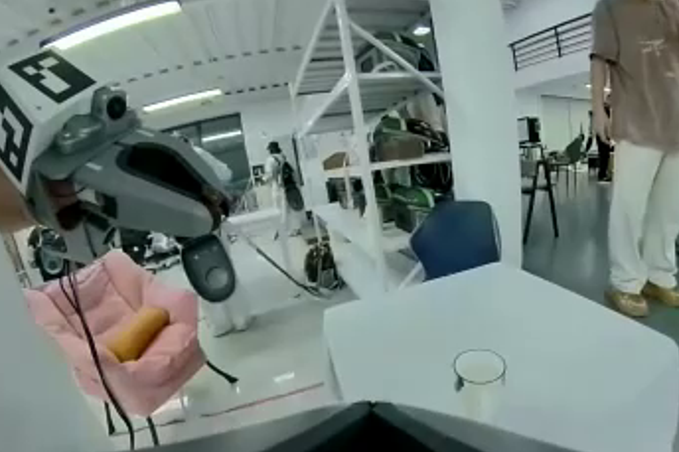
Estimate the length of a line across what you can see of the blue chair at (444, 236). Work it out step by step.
Actual size ≈ 42.8 cm
Edge pixels: (410, 247), (496, 222)
Apparent size = sqrt((496 - 410)^2 + (247 - 222)^2) = 90 px
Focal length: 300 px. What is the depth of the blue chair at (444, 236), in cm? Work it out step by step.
Distance = focal length * actual size / apparent size = 300 * 42.8 / 90 = 142.7 cm
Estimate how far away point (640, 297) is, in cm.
115.2
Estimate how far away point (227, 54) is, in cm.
357.6
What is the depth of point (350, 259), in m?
2.637
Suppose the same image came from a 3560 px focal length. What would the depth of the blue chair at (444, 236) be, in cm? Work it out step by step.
Distance = focal length * actual size / apparent size = 3560 * 42.8 / 90 = 1693.0 cm
